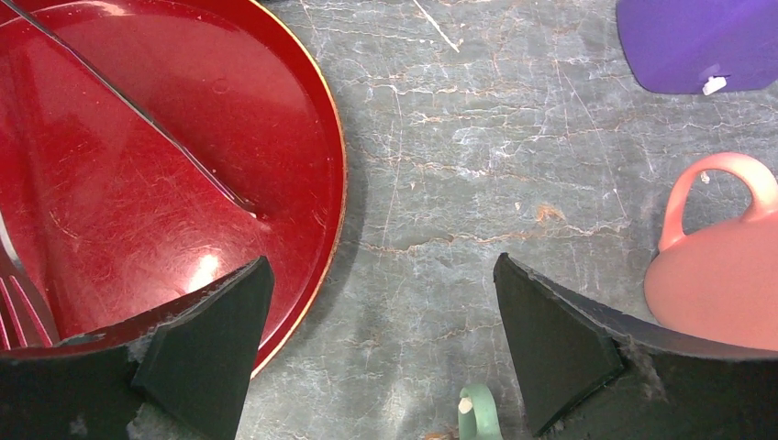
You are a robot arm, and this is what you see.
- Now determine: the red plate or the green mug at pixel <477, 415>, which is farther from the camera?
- The red plate
